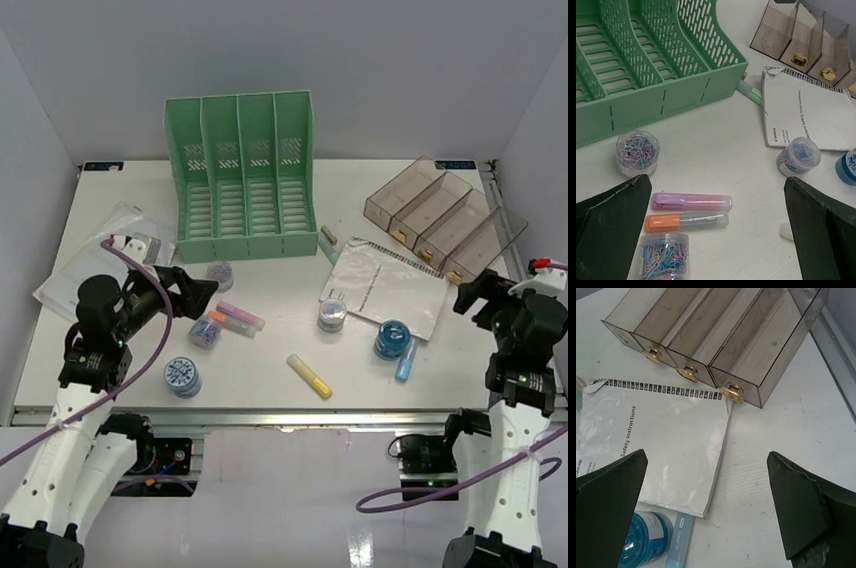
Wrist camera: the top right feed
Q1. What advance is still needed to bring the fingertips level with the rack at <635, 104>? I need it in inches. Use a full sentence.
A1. Counting only the direction the gripper points, the rack at <635, 104> is ahead of the jaw tips by 7.5 in.

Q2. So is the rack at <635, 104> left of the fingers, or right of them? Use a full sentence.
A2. With the gripper as reference, the rack at <635, 104> sits to the left.

